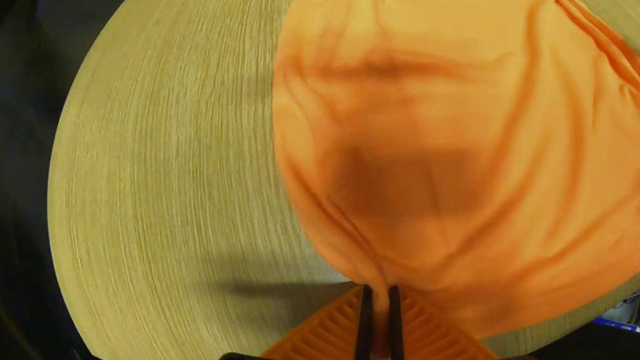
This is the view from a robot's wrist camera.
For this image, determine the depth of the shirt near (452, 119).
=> ~15.4 centimeters
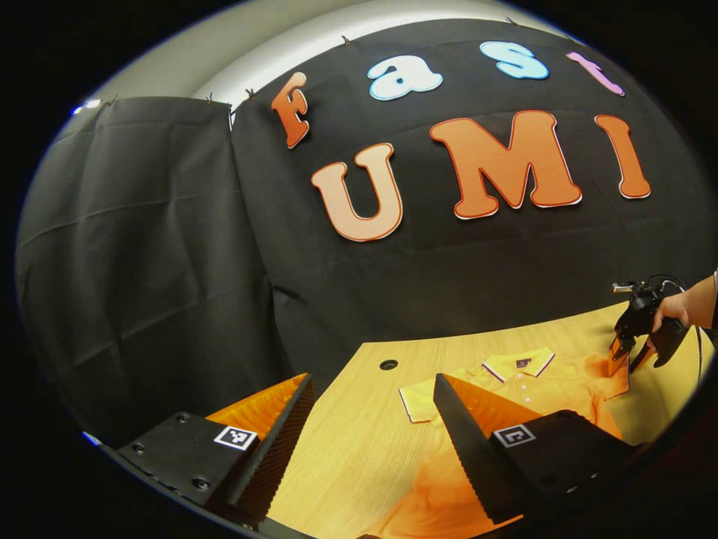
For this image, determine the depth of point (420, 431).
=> ~35.7 centimeters
